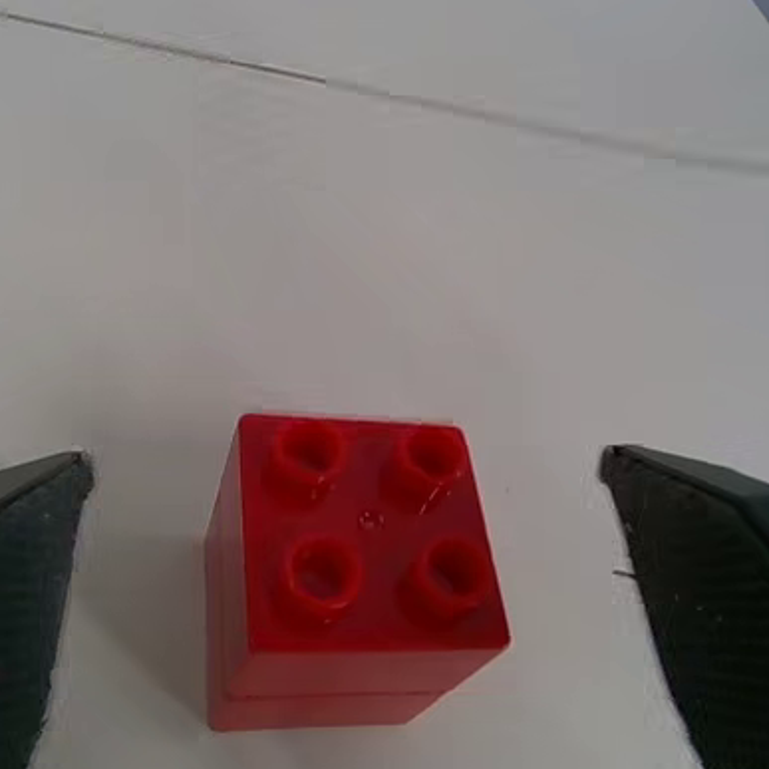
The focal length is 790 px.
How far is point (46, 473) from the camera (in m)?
0.089
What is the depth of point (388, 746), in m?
0.119
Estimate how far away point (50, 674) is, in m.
0.088
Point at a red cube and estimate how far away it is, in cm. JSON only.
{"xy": [354, 601], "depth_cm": 9.4}
